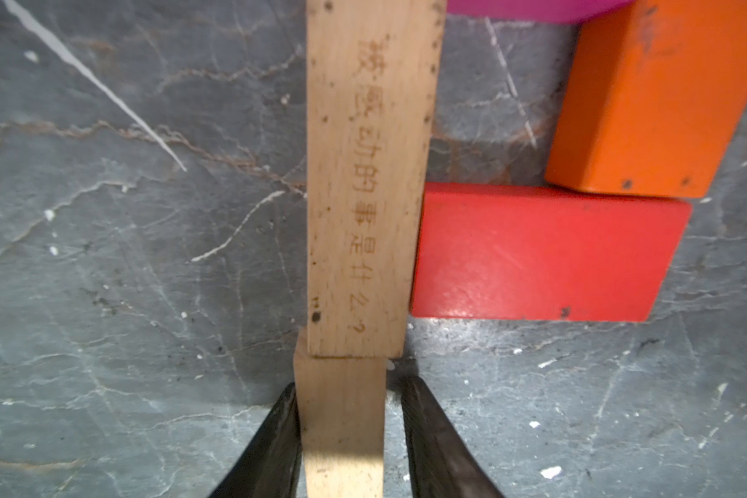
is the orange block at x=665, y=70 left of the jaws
No.

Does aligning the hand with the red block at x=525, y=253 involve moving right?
Yes.

